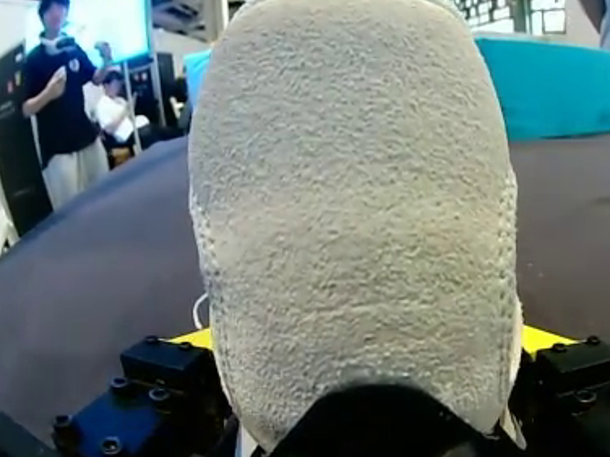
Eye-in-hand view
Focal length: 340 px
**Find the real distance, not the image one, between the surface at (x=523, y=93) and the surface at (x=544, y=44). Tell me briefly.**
That's roughly 7.9 centimeters.

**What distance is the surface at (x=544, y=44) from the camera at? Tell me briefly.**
I'd estimate 31.2 centimeters.

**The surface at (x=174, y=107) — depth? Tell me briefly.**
Maybe 424.3 centimeters.

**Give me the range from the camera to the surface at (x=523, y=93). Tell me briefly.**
34.4 centimeters, roughly.

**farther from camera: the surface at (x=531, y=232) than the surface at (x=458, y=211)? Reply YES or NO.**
YES

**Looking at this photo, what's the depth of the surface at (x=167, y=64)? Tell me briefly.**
I'd say 417.0 centimeters.

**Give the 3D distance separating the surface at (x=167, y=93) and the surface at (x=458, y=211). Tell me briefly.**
That's roughly 482.1 centimeters.

